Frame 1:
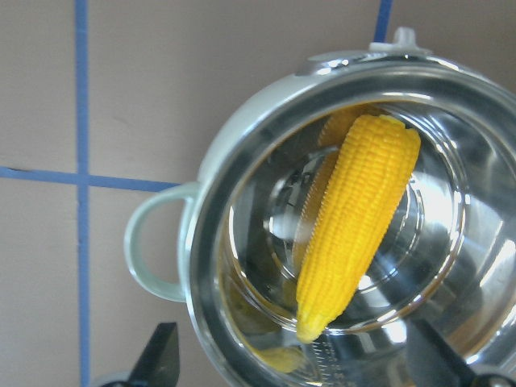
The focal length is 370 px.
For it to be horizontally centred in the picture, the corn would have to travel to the left.
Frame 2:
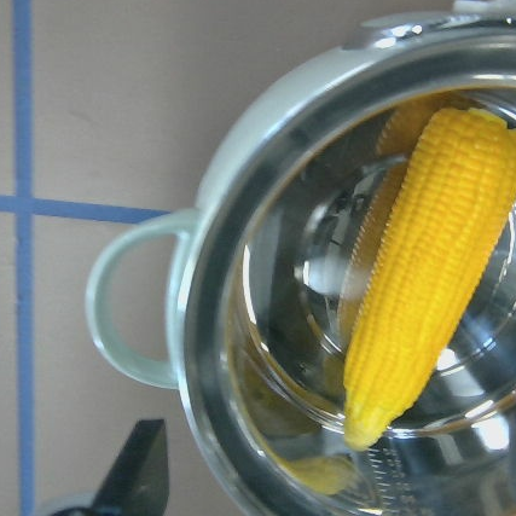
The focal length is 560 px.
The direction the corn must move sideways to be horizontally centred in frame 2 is left.
